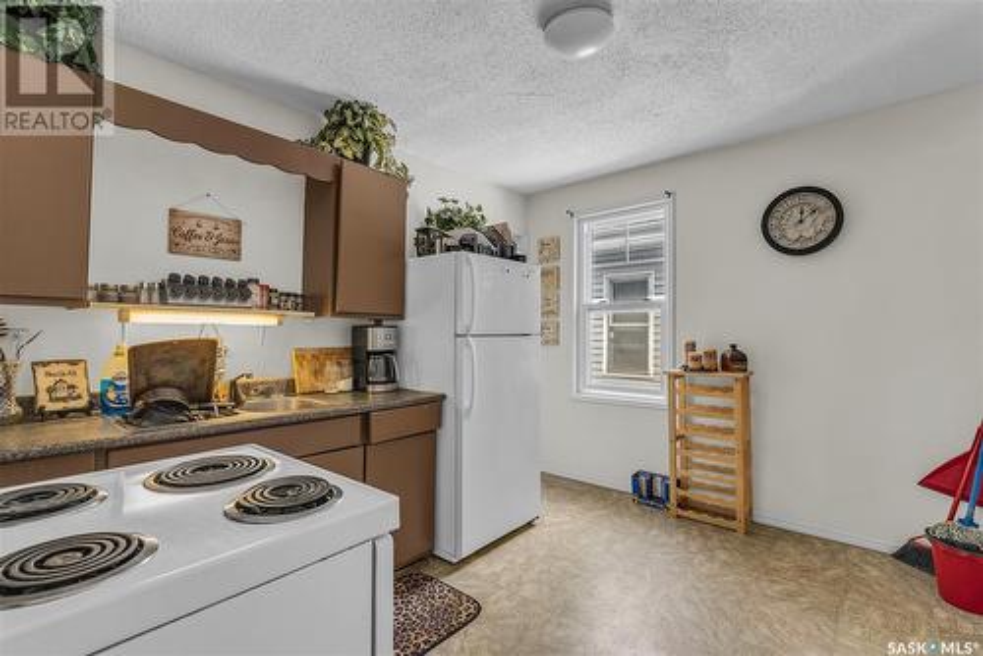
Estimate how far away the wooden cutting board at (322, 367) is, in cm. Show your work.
Opposite edges: (291, 370), (352, 371)
Real span ≈ 36.4 cm
Span in the image = √((352 - 291)² + (371 - 370)²) = 61 px
Focal length ≈ 470 px
Depth = focal length · real span / span in the image = 470 · 36.4 / 61 = 280.5 cm
